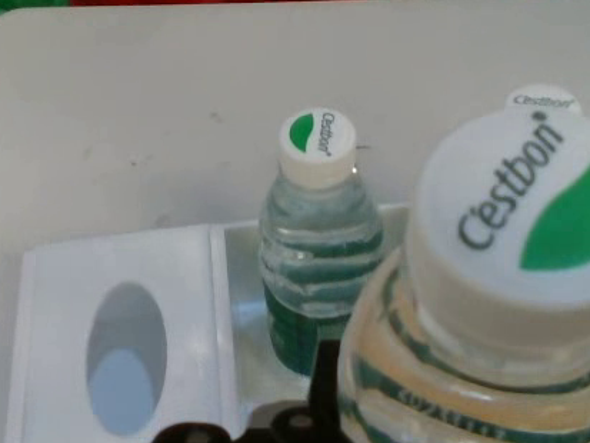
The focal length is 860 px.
The real-world distance between the point at (416, 12) and the point at (409, 362) is approximately 58.6 centimetres.
The z-distance from the camera to the point at (409, 362) is 13.9 centimetres.
The straight-line distance between the point at (393, 86) and the point at (403, 417) is 51.4 centimetres.
The real-world distance between the point at (199, 86) and the point at (55, 200) is approximately 14.0 centimetres.
The photo places the point at (393, 86) at a depth of 63.7 centimetres.
The photo places the point at (199, 86) at a depth of 65.0 centimetres.
From the look of it, the point at (92, 115) is 63.8 centimetres from the camera.
Measured from the camera, the point at (55, 200) sits behind the point at (403, 417) by 44.5 centimetres.
